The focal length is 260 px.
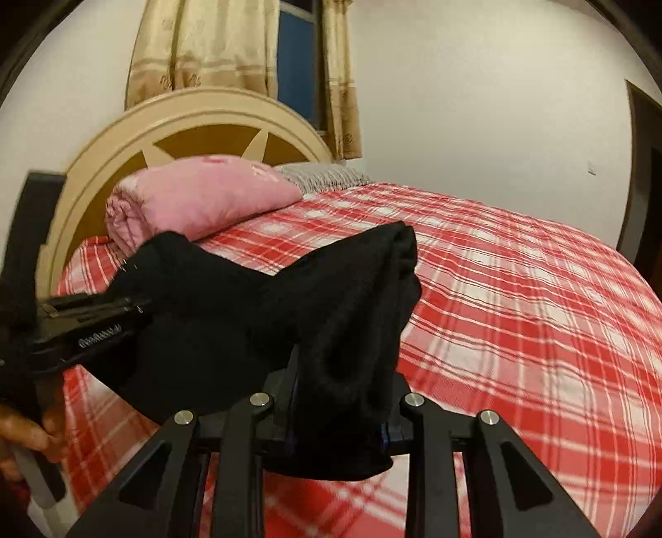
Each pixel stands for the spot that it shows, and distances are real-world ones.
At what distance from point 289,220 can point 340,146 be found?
3.495ft

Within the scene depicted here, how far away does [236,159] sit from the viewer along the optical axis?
2.204 ft

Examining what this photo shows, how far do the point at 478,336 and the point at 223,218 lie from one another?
0.593 meters

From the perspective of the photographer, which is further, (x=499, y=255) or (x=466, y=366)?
(x=499, y=255)

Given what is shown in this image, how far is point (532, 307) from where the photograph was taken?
29.2 cm

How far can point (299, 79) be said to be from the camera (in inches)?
45.53

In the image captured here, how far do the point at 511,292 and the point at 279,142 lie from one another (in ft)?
3.947

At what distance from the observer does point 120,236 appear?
457mm

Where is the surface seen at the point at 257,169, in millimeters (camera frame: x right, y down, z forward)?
(-232, -354, 700)

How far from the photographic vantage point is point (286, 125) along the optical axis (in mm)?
1105

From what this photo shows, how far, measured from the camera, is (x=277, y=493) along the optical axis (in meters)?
0.131

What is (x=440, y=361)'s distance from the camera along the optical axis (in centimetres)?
23.3

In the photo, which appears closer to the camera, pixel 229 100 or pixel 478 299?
pixel 478 299

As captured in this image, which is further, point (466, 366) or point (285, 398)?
point (466, 366)

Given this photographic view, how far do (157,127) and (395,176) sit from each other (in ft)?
4.304

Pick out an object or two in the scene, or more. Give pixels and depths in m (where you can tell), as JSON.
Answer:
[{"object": "pants", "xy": [356, 315]}, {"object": "striped pillow", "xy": [323, 176], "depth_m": 0.971}]

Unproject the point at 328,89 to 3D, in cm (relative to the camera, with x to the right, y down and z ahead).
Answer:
(-3.2, -120.7, 122.8)

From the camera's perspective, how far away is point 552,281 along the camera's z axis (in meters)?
0.348
